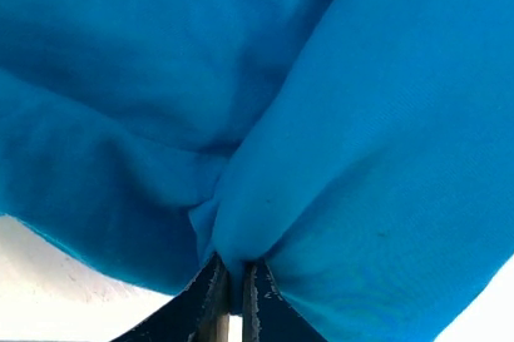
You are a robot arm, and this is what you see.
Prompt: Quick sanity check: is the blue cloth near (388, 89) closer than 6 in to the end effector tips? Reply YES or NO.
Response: YES.

